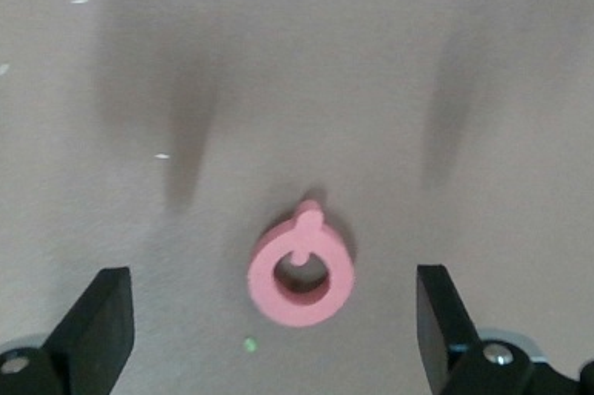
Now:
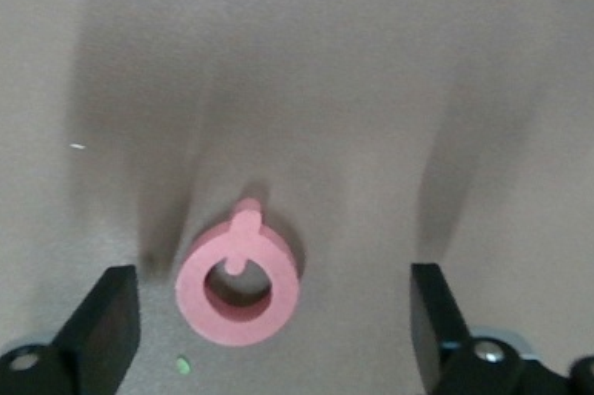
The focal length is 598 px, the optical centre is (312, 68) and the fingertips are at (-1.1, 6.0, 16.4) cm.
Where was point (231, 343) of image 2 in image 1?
[294, 324]
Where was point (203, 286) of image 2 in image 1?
[272, 275]
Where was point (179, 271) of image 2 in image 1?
[251, 262]
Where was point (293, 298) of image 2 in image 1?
[348, 285]
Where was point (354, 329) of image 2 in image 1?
[398, 311]
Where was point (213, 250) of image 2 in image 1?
[281, 245]
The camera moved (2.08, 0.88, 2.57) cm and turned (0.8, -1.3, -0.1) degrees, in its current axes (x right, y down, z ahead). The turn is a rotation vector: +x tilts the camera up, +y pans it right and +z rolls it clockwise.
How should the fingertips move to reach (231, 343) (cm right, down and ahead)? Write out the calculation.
In image 1: (294, 324)
Lens distortion: small
Without the rotation = (294, 324) rotated by (-0.8, 1.3, 0.1) degrees = (307, 334)
Parallax in x = 307 − 231 = 76 px
Pixels from centre = 307 − 312 = -5 px
Depth = (focal length × move right − pixels from centre × move ahead) ÷ parallax = (598 × 2.08 − (-5) × 2.57) ÷ 76 = (1243.84 − (-12.85)) ÷ 76 = 1256.69 ÷ 76 = 16.5 cm
Right of the camera = (x − centre x) × depth ÷ focal length = (231 − 312) × 16.5 ÷ 598 = -2.2 cm
Down from the camera = (y − centre y) × depth ÷ focal length = (343 − 68) × 16.5 ÷ 598 = 7.6 cm
From the fingertips = (right, down, depth) − fingertips = (-2.2, 7.6, 16.5) − (-1.1, 6.0, 16.4) = (-1.1, 1.6, 0.1) cm
Between the fingers? maybe
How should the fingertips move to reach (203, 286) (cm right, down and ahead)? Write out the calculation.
In image 1: (272, 275)
Lens distortion: small
Without the rotation = (272, 275) rotated by (-0.8, 1.3, 0.1) degrees = (285, 284)
Parallax in x = 285 − 203 = 82 px
Pixels from centre = 285 − 312 = -27 px
Depth = (focal length × move right − pixels from centre × move ahead) ÷ parallax = (598 × 2.08 − (-27) × 2.57) ÷ 82 = (1243.84 − (-69.39)) ÷ 82 = 1313.23 ÷ 82 = 16.0 cm
Right of the camera = (x − centre x) × depth ÷ focal length = (203 − 312) × 16.0 ÷ 598 = -2.9 cm
Down from the camera = (y − centre y) × depth ÷ focal length = (286 − 68) × 16.0 ÷ 598 = 5.8 cm
From the fingertips = (right, down, depth) − fingertips = (-2.9, 5.8, 16.0) − (-1.1, 6.0, 16.4) = (-1.8, -0.2, -0.4) cm
Between the fingers? yes
